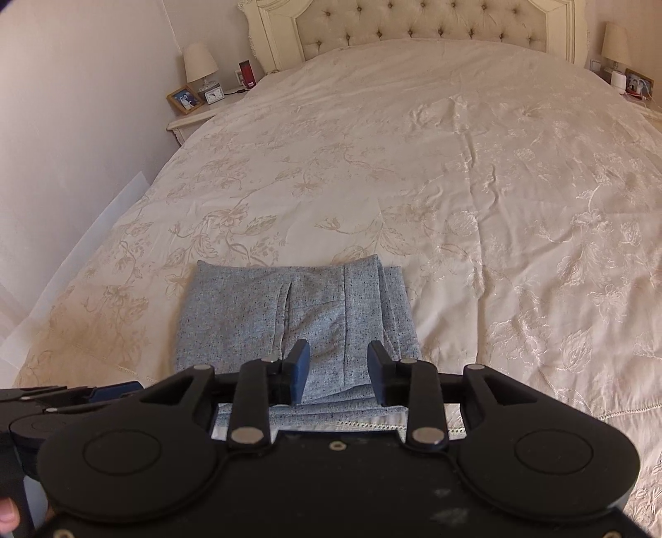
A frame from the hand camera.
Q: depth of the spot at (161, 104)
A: 1.42 m
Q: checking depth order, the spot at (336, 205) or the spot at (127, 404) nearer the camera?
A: The spot at (127, 404)
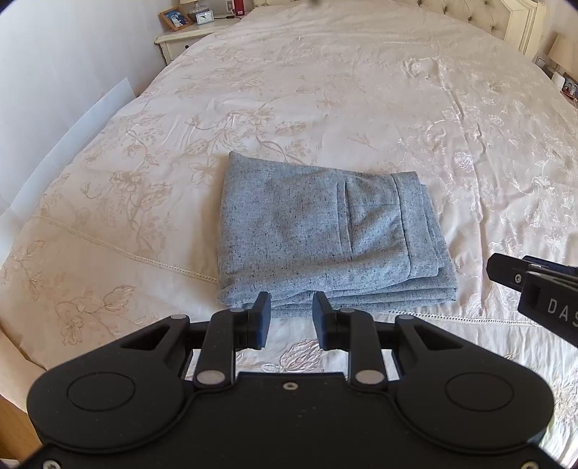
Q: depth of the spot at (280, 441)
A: 0.04 m
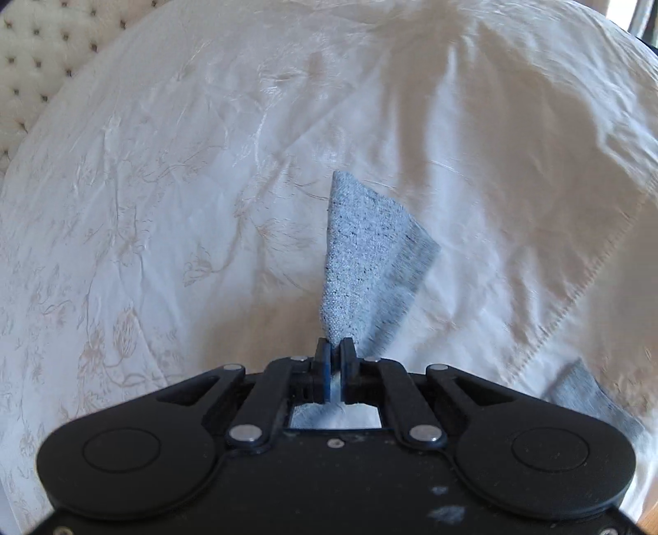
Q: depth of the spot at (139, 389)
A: 0.28 m
